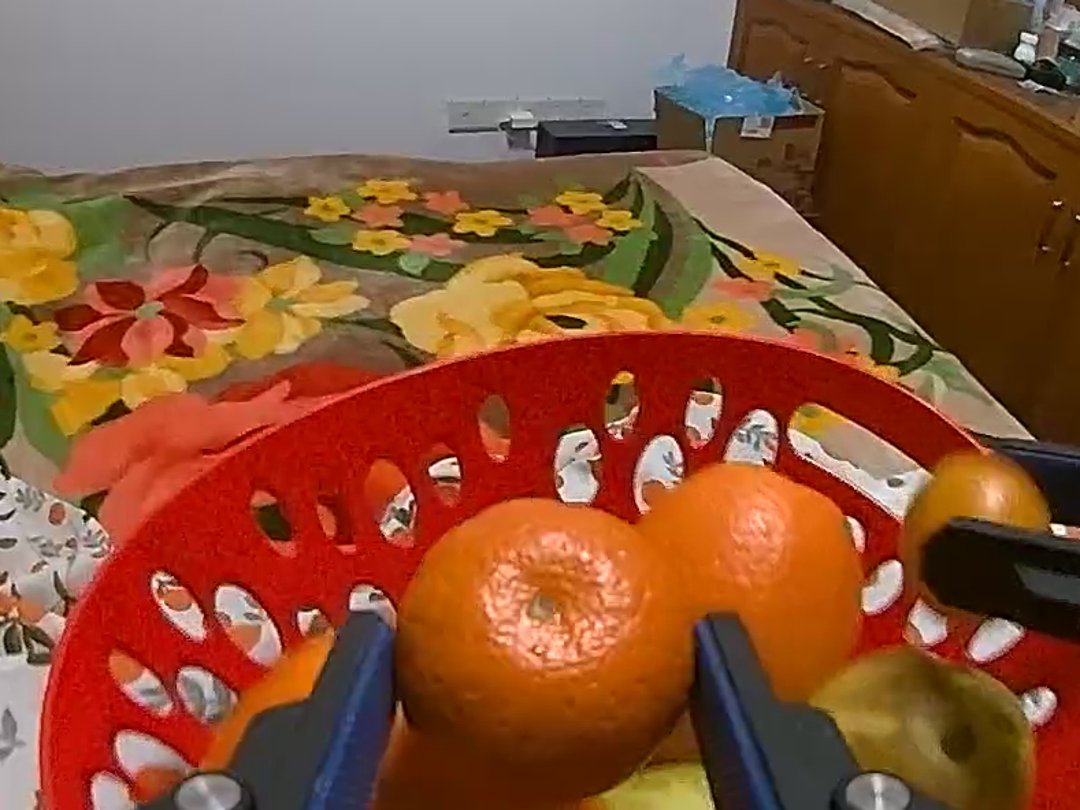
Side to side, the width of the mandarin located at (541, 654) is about 4.2 centimeters.
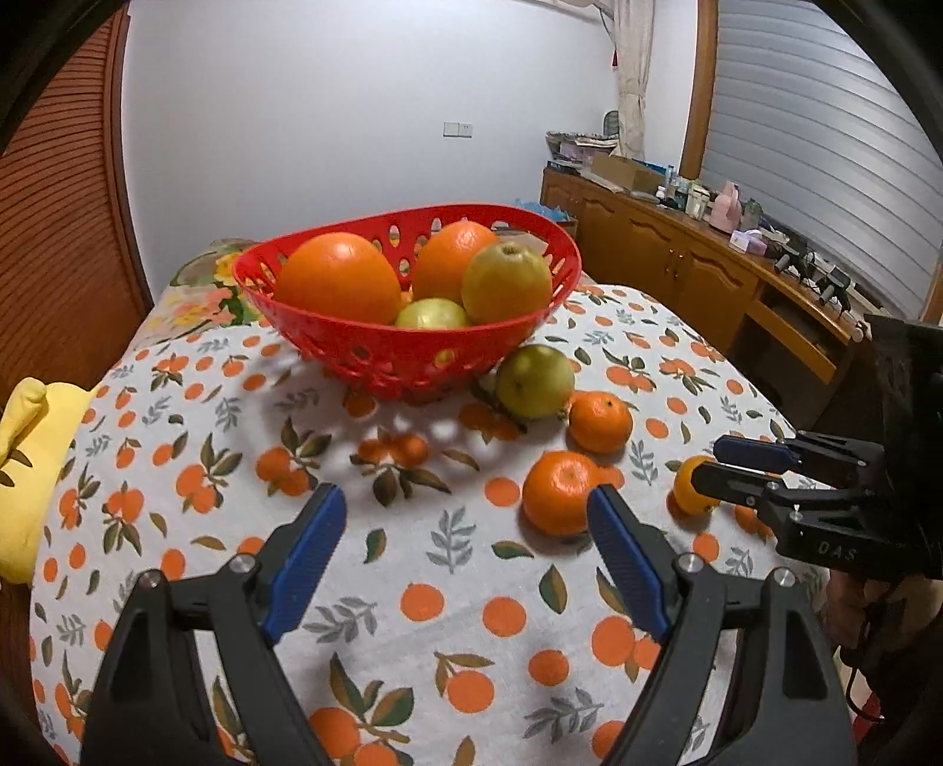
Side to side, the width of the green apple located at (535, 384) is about 5.1 centimeters.
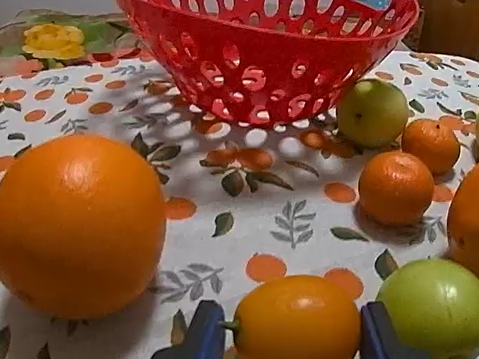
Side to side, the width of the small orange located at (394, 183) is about 4.4 centimeters.
